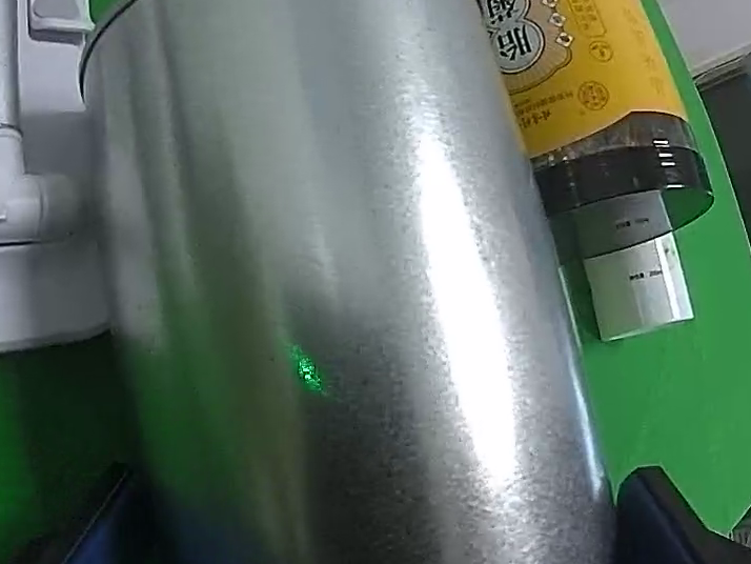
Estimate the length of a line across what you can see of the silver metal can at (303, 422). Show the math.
Real size ~ 6.9 cm
Opposite edges: (147, 462), (576, 354)
Size in pixels = sqrt((576 - 147)**2 + (462 - 354)**2) = 442 px
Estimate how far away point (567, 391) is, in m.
0.094
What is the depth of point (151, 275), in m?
0.090
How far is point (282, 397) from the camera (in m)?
0.081
